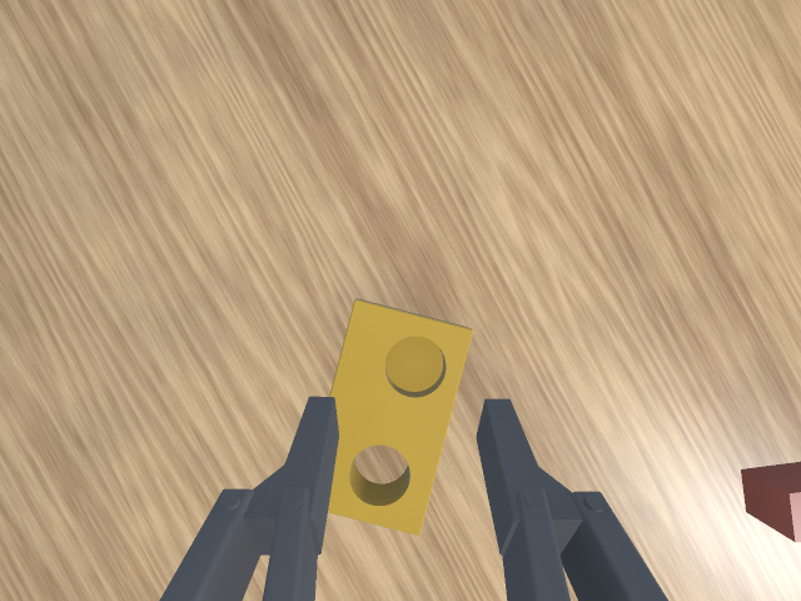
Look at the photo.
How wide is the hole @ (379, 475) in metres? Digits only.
0.025
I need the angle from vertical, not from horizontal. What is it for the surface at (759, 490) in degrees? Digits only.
0
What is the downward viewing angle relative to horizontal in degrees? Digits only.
90
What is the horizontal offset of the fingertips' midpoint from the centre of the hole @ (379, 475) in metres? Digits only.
0.033
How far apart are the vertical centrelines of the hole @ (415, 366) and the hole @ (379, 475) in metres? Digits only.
0.047
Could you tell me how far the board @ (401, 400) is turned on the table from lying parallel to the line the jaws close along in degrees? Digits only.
76
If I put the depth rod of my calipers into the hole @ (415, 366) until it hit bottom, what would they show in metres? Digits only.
0.009
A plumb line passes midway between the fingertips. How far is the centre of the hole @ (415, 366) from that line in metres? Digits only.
0.014
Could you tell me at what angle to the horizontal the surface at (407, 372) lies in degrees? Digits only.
0
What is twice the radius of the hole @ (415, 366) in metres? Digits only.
0.025
